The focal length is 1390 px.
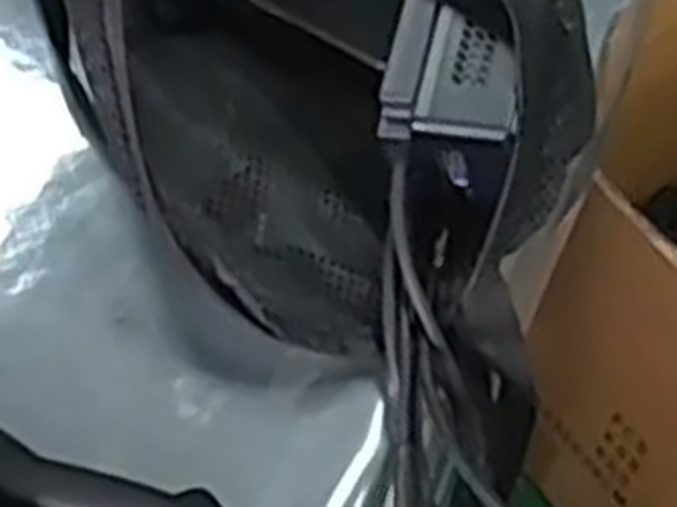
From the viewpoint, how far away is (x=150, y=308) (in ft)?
1.77

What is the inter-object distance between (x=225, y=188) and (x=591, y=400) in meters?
0.76

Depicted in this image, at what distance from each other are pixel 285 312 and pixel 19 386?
10.3 cm

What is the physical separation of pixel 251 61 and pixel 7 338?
14.9 cm

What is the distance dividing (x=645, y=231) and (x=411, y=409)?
454 mm

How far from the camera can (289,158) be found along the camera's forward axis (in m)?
0.53

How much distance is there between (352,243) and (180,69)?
0.336ft

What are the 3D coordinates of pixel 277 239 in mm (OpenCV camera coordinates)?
(-23, -5, 521)

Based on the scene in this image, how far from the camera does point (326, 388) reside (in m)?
0.52

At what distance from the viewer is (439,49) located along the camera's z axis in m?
0.50

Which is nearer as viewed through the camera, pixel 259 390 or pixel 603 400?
pixel 259 390

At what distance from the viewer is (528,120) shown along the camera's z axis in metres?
0.49

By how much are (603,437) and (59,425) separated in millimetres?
806

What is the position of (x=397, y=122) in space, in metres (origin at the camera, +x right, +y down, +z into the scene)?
(0.021, -0.047, 0.494)

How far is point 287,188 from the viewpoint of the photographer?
0.53 metres

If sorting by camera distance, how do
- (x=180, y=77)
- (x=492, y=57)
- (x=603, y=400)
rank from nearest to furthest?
(x=492, y=57) < (x=180, y=77) < (x=603, y=400)

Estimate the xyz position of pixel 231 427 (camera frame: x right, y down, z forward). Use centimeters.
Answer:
(-3.9, 6.3, 51.0)

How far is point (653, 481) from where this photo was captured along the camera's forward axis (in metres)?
1.21

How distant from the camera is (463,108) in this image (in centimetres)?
48.5

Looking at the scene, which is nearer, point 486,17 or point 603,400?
point 486,17

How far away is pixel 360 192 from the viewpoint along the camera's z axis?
52.9cm

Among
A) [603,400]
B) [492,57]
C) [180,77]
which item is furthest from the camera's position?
[603,400]
